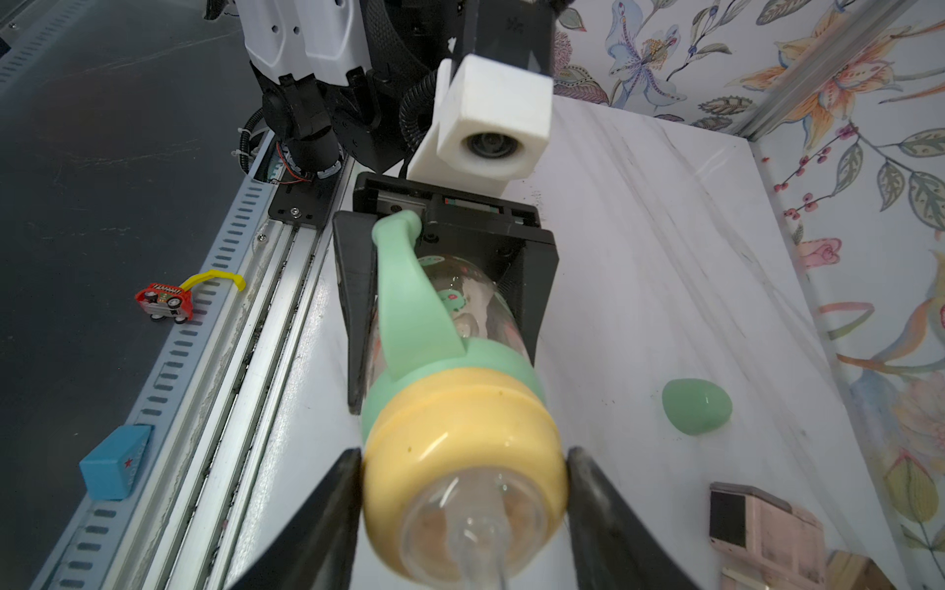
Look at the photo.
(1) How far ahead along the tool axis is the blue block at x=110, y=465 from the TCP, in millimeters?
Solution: In the pointing direction, the distance still to close between the jaws and the blue block at x=110, y=465 is 117 millimeters.
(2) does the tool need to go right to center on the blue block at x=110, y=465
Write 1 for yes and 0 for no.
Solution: 0
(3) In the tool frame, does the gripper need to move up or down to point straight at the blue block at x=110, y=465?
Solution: In the gripper's own frame, the vertical direction toward the blue block at x=110, y=465 is down.
